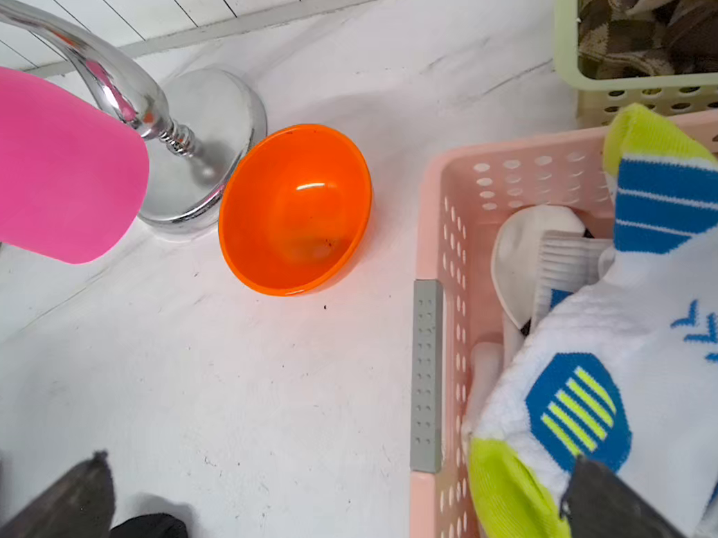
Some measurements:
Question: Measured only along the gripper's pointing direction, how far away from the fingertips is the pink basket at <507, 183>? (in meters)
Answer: Roughly 0.182 m.

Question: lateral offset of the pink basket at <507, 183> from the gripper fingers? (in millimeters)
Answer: 93 mm right.

